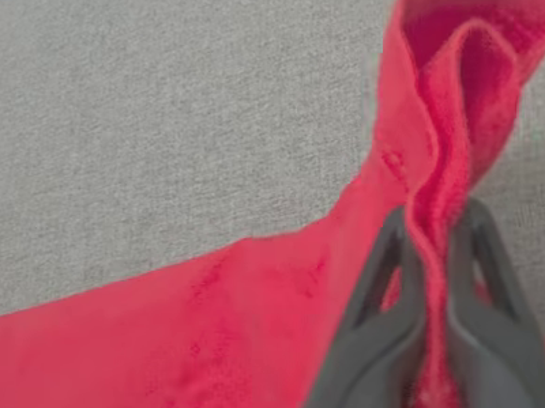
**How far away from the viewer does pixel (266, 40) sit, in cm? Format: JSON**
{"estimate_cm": 29.7}

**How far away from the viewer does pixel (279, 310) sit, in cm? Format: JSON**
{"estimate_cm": 22.9}

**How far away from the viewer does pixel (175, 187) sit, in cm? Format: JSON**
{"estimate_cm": 30.2}

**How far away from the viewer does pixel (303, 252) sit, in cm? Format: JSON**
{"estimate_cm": 23.3}

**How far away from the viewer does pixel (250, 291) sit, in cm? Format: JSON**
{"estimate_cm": 23.8}

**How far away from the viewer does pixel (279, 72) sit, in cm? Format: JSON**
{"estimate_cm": 28.5}

